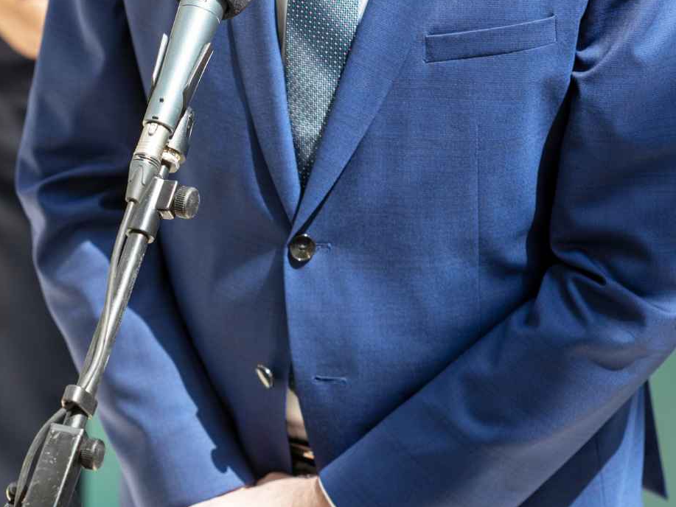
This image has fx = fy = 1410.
Question: Please estimate the real-world length of the jacket breast pocket, taking its longest visible dimension. I need it in m. Roughly is fine.
Answer: 0.10 m.

Question: How far is the jacket breast pocket from where the picture was taken (m)? Roughly is fine.
Answer: 1.09 m.

Question: How far do you reckon the silver microphone body at <175, 80> is from the jacket breast pocket at <489, 40> (m)? Roughly is fine.
Answer: 0.29 m.

